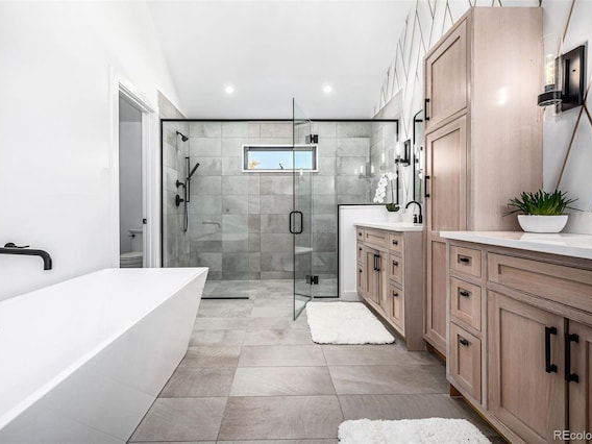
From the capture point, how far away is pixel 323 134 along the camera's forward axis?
4.56 m

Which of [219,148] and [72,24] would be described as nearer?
[72,24]

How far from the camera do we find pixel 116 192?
9.52 ft

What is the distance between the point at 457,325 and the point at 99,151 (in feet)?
8.63

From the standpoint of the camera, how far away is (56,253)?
7.30 feet

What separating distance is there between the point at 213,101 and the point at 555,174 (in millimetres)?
4074

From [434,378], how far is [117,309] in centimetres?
185

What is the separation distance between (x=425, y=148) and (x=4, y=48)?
2.51m

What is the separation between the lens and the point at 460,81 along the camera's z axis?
2067 millimetres

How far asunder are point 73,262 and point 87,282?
25cm

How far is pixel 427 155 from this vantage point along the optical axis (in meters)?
2.50

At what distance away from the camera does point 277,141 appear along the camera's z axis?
494 centimetres

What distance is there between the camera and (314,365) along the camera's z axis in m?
2.30

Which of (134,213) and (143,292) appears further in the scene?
(134,213)

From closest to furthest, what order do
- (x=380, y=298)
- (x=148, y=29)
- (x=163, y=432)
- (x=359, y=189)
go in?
(x=163, y=432) → (x=380, y=298) → (x=148, y=29) → (x=359, y=189)

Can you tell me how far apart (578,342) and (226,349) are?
6.70ft

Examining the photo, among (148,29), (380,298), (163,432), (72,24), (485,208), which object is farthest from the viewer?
(148,29)

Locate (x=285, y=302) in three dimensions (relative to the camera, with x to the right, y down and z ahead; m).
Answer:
(-0.12, 0.86, 3.91)

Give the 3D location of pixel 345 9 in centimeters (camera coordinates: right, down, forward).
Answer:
(52, -223, 386)

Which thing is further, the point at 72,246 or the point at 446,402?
the point at 72,246

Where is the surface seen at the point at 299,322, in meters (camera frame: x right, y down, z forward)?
(0.03, 0.88, 3.20)

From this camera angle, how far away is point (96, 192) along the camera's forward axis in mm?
2636

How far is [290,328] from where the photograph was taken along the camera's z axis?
3027 millimetres
